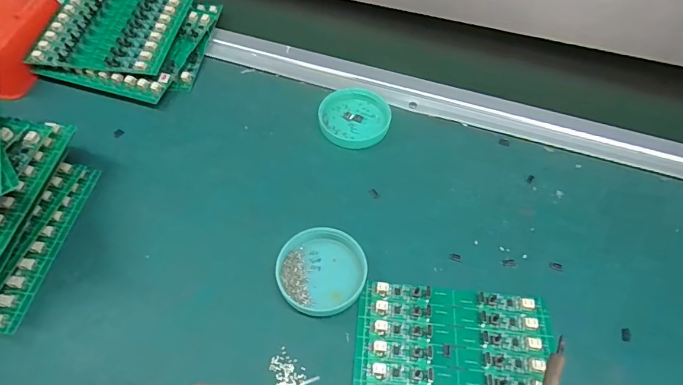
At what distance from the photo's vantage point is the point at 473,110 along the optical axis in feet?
1.418

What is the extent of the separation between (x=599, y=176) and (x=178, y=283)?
366 millimetres

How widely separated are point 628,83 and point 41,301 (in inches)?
24.78

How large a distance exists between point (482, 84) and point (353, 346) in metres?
0.413

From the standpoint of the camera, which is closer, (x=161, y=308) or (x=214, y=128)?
(x=161, y=308)

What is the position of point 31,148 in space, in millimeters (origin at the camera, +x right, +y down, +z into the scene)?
(-231, -32, 320)

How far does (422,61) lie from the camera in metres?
0.568

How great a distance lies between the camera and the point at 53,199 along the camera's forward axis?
34.0cm

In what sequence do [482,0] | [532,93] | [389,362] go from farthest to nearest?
[532,93] → [482,0] → [389,362]

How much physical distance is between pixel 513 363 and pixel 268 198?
0.220 m

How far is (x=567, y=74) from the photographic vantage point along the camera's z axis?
1.752ft

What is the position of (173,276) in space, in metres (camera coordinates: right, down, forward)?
(-0.125, 0.062, 0.318)

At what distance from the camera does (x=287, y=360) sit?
0.284m

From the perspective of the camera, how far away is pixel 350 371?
0.282 m

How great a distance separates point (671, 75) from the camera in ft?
1.590

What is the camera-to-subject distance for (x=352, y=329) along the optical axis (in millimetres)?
297

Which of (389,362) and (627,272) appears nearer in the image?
(389,362)

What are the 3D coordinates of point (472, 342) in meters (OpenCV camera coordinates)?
(0.090, 0.103, 0.294)

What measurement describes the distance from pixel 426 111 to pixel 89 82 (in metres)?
0.335

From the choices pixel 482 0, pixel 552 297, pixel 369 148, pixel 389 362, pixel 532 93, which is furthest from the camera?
pixel 532 93

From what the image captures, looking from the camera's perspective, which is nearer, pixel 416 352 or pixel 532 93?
pixel 416 352

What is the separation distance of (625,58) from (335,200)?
0.401m

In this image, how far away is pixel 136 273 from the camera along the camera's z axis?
0.319 m
